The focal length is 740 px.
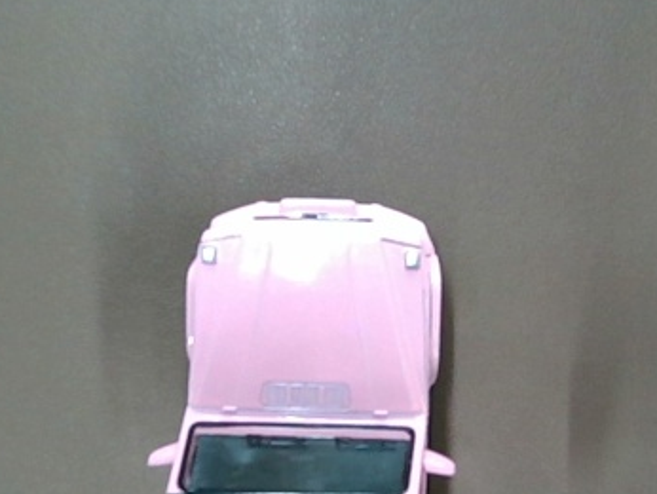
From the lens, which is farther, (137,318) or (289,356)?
(137,318)

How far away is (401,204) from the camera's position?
0.555ft

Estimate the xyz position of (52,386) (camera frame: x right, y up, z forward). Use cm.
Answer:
(-6.4, -3.3, 17.8)

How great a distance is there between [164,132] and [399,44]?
0.057m

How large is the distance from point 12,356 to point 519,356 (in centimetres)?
11.9

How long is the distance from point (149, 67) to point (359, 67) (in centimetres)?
4.8

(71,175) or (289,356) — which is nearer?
(289,356)

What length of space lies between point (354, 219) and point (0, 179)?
0.282ft

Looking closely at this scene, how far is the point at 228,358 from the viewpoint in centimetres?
14.2

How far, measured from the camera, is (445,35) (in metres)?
0.167

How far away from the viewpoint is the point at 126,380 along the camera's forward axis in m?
0.176

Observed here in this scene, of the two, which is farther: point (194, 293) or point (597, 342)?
point (597, 342)

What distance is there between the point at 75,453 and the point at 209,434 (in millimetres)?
58

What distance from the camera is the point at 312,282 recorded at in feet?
0.463

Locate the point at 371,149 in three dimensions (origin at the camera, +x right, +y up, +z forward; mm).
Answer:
(10, 22, 169)

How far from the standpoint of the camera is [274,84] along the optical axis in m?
0.171

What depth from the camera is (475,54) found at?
16.7 centimetres

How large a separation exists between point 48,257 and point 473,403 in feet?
0.342

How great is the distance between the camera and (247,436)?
13.6cm

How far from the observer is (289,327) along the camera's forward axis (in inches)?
5.54

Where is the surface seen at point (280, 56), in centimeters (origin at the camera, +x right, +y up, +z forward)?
(-1.0, 4.3, 17.1)
